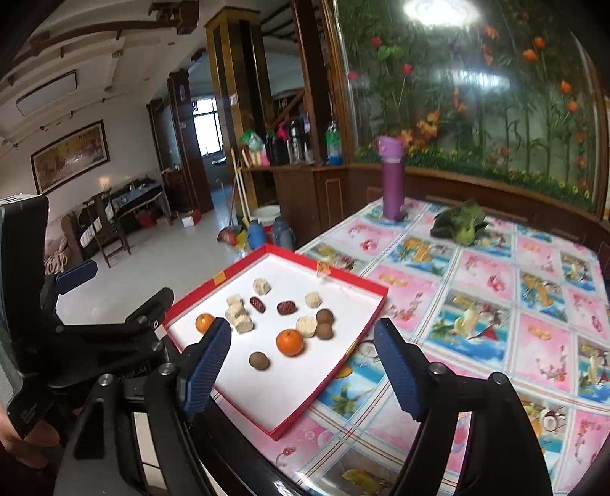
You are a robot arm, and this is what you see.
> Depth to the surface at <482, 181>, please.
95.1 cm
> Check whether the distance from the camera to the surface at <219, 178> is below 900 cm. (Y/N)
Y
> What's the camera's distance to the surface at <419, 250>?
44.7 cm
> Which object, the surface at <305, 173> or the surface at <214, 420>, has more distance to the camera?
The surface at <305, 173>
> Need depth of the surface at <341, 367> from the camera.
25.6 cm
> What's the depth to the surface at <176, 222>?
339.3 cm
